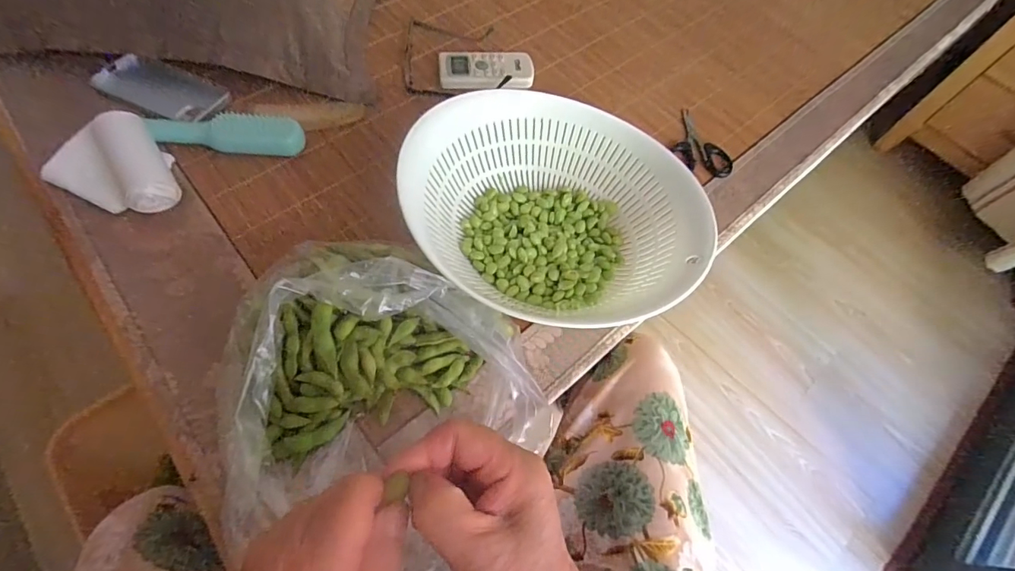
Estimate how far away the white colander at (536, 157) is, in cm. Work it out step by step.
Edge pixels: (400, 211), (715, 213)
True size ≈ 31.4 cm
Size in pixels = √((715 - 400)² + (213 - 211)²) = 315 px
Focal length ≈ 450 px
Distance from the camera = focal length · true size / size in pixels = 450 · 31.4 / 315 = 44.9 cm
